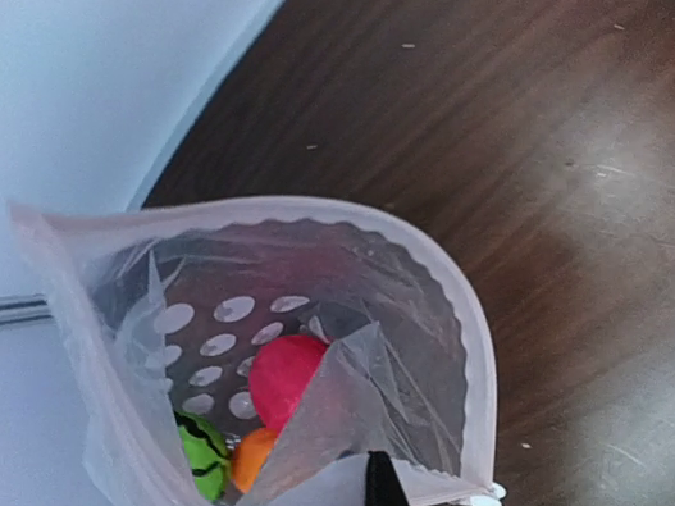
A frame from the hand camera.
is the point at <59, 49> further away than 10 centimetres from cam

Yes

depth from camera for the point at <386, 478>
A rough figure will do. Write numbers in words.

Eight centimetres

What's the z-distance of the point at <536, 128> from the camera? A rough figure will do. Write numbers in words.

Twenty-five centimetres

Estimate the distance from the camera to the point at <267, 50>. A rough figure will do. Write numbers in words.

Thirty-seven centimetres

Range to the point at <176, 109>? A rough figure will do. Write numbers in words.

Forty-two centimetres

